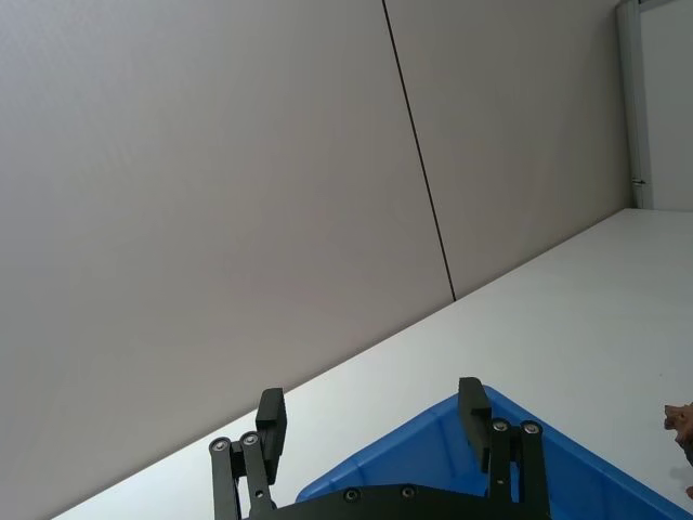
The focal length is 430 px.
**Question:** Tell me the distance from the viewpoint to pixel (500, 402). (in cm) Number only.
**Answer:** 32.7

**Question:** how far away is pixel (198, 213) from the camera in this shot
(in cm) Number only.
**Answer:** 47.6

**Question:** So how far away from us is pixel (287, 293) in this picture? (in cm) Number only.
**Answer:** 53.7

